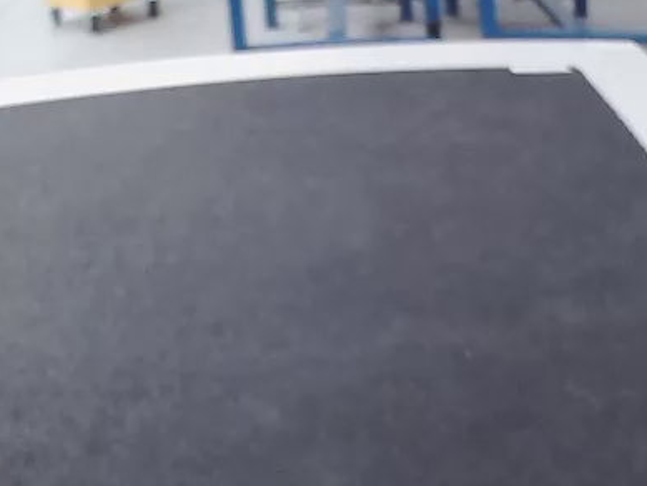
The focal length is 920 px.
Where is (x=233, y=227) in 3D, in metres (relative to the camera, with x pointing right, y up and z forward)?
(-0.062, 0.011, 0.631)

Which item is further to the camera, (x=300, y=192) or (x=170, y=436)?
(x=300, y=192)

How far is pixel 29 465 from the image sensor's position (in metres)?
0.407

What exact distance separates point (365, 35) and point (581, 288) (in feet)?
11.541

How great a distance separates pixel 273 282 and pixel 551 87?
18.47 inches

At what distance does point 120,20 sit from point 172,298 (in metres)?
4.510

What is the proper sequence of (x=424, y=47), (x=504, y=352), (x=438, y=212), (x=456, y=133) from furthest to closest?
(x=424, y=47) → (x=456, y=133) → (x=438, y=212) → (x=504, y=352)

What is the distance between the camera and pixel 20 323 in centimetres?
53.1

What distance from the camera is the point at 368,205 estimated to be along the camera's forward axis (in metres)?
0.649

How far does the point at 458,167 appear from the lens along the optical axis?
2.322 feet

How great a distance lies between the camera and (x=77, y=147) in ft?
2.702

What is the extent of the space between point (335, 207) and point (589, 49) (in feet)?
1.796

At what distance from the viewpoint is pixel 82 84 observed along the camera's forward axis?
3.390 ft

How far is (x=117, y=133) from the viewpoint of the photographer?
2.772 feet

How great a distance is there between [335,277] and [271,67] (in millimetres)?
517

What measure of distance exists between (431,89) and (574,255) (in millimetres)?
377

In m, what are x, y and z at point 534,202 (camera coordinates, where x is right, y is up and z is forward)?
(0.150, 0.031, 0.640)

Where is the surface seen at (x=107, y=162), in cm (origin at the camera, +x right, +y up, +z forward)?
(-18.6, 7.2, 77.4)

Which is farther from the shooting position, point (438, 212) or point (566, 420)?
point (438, 212)

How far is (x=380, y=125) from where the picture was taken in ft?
2.649

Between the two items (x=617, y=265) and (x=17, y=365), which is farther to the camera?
(x=617, y=265)

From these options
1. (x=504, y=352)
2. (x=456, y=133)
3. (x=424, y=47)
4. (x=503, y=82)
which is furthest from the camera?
(x=424, y=47)

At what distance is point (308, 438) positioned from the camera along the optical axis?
0.418 metres
